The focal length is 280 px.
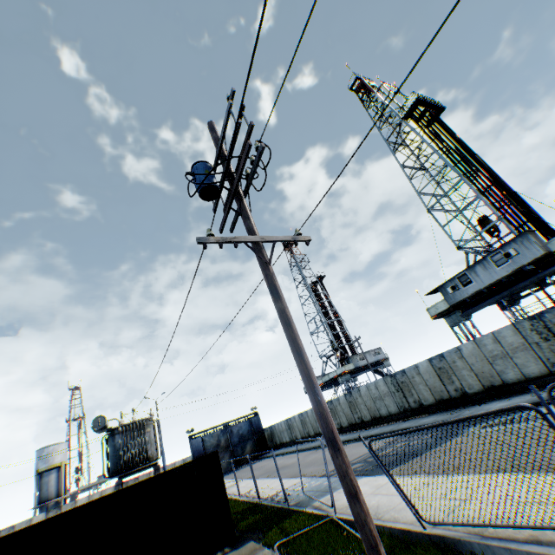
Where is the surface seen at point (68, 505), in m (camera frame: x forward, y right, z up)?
(29.77, -22.37, -24.42)

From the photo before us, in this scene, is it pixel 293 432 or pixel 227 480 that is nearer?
pixel 227 480

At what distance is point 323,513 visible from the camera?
31.1 ft

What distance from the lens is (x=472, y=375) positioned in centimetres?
1764

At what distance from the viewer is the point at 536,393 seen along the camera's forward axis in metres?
4.30

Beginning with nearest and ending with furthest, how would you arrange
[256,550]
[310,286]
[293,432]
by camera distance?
[256,550] → [293,432] → [310,286]

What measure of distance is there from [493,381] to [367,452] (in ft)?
28.7

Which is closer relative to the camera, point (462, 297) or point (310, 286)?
point (462, 297)

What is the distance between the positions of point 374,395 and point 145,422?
18.7 metres

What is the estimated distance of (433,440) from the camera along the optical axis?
45.8 ft

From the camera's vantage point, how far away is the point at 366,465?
46.8 ft

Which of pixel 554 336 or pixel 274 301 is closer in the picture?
pixel 274 301

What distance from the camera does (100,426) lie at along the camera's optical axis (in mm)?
17828

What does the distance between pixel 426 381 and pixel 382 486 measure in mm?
12899

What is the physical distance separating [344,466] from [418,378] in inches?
811

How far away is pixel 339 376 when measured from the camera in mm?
41969

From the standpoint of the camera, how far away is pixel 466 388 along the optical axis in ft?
59.2

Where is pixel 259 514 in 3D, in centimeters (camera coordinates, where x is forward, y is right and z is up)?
(1213, -78, -1037)

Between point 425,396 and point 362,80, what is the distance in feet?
118

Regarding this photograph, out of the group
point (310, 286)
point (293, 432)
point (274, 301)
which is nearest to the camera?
point (274, 301)

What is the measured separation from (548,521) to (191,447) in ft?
143

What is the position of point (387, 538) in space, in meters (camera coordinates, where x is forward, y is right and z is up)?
(6.63, 2.62, -6.23)

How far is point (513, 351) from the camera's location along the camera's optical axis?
15.6 metres
